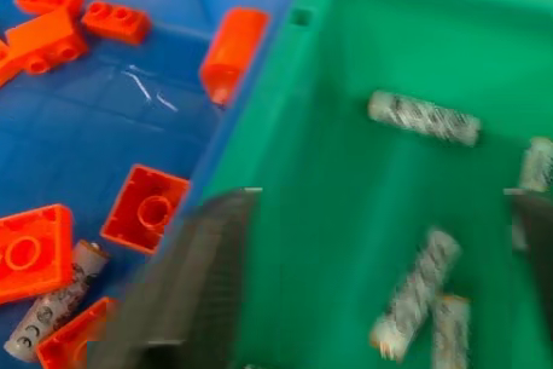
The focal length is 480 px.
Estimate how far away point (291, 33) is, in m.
0.16
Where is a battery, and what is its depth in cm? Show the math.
Position in the image: (52, 299)
Edge pixels: (45, 294), (72, 313)
Apparent size = √((72 − 45)² + (313 − 294)²) = 33 px
True size ≈ 1.3 cm
Depth = focal length × true size ÷ apparent size = 480 × 1.3 ÷ 33 = 18.9 cm
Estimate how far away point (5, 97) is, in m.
0.24
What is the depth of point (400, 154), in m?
0.22
